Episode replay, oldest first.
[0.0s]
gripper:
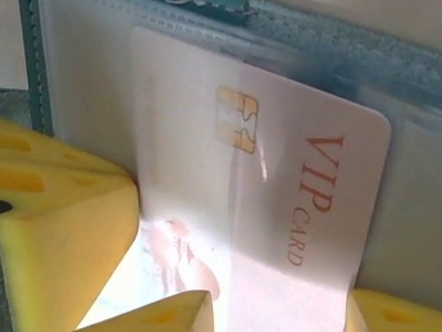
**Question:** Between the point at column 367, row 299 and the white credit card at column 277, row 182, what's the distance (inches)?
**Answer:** 1.0 inches

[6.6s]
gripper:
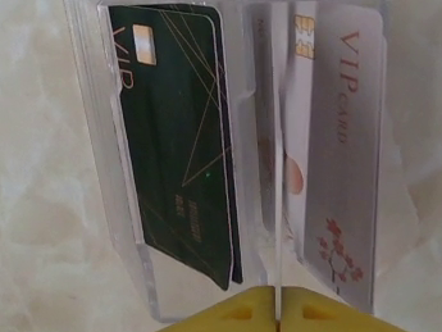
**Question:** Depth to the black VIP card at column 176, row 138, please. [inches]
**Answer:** 5.9 inches

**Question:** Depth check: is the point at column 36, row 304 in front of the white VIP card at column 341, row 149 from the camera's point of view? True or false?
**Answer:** False

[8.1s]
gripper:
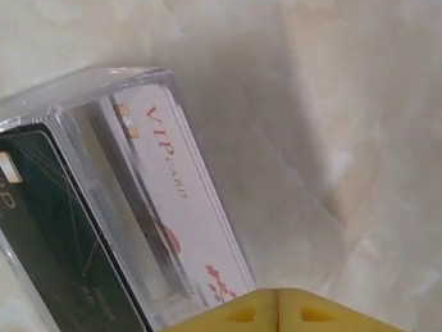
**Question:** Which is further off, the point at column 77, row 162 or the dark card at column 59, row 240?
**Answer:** The dark card at column 59, row 240

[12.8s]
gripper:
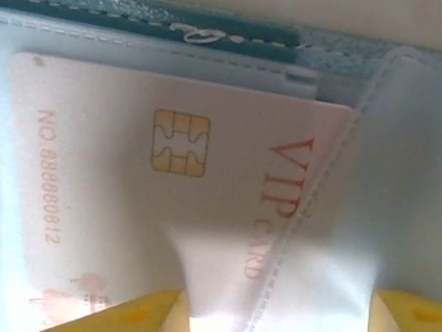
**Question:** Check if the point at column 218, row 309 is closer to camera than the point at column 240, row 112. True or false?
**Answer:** False

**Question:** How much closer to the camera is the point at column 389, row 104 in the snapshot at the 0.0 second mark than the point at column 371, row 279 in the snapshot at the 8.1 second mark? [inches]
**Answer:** 6.7 inches

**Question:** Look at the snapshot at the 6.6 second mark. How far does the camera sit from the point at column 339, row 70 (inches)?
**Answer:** 4.8 inches

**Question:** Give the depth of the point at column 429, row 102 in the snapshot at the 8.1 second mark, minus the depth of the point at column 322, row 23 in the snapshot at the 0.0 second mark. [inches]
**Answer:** 5.8 inches

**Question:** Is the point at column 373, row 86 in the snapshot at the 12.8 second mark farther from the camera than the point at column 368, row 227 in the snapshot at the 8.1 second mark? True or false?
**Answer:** False

